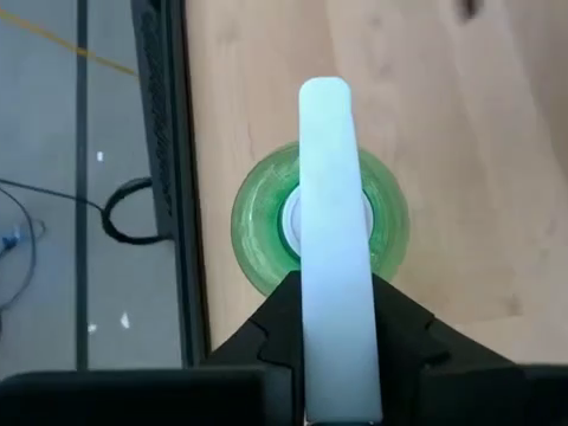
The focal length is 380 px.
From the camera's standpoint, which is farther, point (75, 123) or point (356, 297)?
point (75, 123)

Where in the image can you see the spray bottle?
(260, 223)

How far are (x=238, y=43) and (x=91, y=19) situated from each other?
1.90 metres

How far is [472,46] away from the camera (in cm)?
30.7

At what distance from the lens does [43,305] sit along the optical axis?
1618mm

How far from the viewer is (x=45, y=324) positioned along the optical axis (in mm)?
1594

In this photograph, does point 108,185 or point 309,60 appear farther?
point 108,185

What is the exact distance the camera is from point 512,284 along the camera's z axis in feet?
0.87

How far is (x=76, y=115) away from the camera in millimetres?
1783

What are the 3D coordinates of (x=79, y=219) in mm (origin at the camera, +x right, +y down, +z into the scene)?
(-868, 28, 1631)

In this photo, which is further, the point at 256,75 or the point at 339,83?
the point at 256,75

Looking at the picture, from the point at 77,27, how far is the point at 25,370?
1618 millimetres

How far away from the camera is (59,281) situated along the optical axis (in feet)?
5.28

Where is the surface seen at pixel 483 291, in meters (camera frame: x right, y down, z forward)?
(0.143, 0.057, 0.271)

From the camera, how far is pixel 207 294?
359mm

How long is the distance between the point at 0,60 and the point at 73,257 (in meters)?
1.35

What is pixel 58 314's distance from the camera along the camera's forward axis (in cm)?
157.5

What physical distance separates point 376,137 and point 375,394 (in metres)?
0.28
